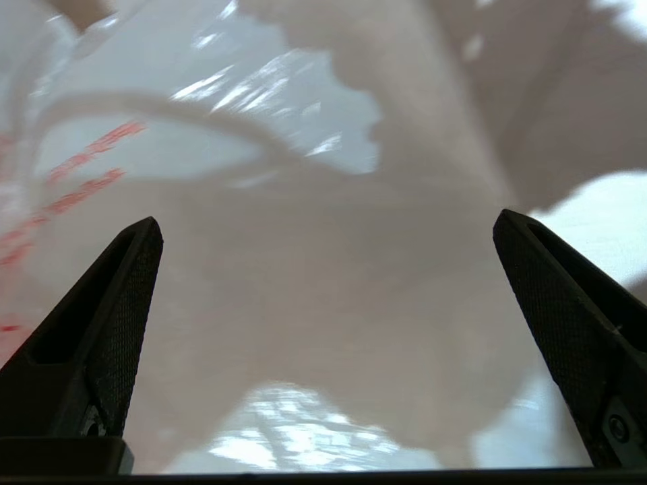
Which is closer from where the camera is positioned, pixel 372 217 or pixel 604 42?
pixel 604 42

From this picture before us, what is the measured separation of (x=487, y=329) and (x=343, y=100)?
0.142m

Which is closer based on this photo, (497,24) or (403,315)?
(497,24)

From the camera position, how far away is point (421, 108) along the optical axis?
0.679 ft

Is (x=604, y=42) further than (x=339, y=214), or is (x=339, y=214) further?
(x=339, y=214)

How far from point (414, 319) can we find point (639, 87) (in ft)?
0.466

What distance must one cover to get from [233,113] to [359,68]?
0.219 feet

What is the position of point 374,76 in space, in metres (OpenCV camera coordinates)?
(0.023, -0.076, 0.206)

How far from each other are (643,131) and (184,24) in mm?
207

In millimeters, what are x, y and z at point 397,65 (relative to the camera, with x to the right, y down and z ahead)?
(32, -79, 201)

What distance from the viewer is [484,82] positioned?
19.2 cm

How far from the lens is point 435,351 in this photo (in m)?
0.251

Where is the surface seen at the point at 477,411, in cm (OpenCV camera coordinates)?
(8.8, 9.8, 25.9)

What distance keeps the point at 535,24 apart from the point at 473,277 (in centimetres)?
11.6

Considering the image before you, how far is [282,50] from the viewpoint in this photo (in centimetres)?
21.1

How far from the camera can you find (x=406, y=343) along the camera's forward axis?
249mm

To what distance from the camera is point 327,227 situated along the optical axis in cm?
23.9

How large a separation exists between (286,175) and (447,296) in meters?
0.107

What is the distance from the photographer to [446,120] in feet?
0.673

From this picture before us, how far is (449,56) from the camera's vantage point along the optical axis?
0.192m

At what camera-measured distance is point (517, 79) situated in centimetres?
18.7
